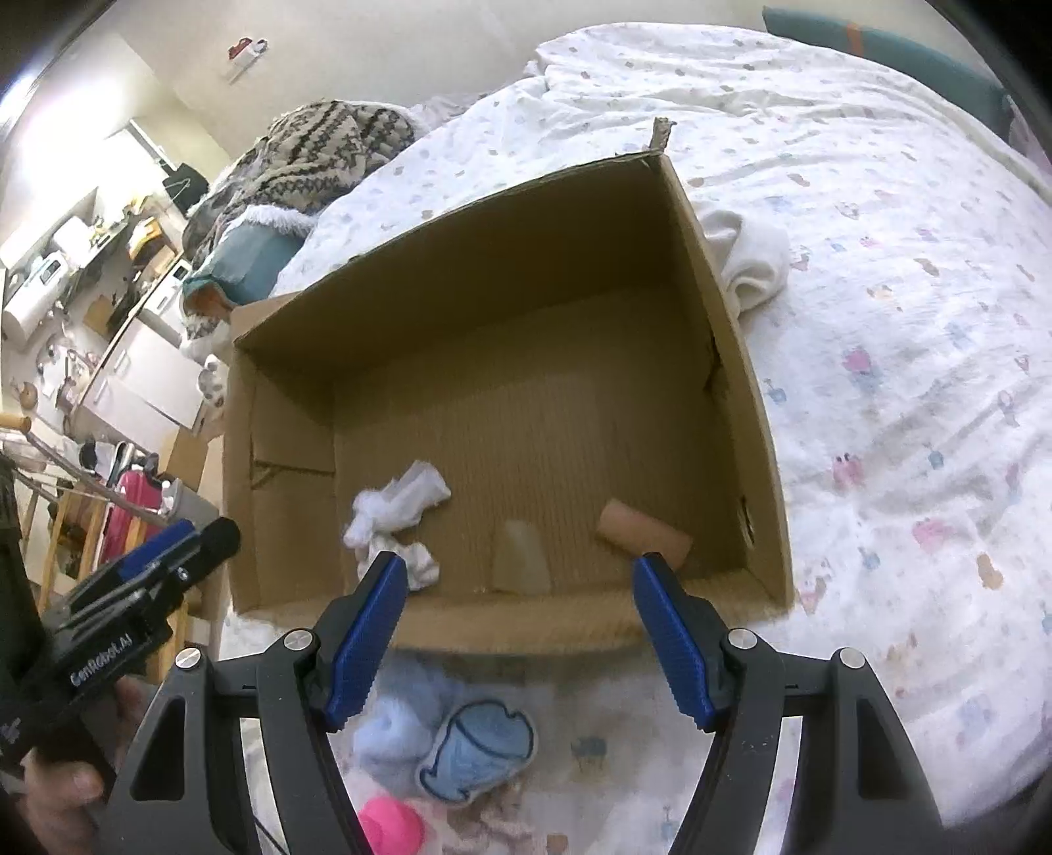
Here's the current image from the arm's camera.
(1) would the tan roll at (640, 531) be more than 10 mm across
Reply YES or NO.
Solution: YES.
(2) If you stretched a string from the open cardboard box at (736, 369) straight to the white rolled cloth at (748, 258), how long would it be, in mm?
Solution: 140 mm.
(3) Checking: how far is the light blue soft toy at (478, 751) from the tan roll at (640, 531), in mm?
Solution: 135 mm.
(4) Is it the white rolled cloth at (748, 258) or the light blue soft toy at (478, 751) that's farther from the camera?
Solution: The white rolled cloth.
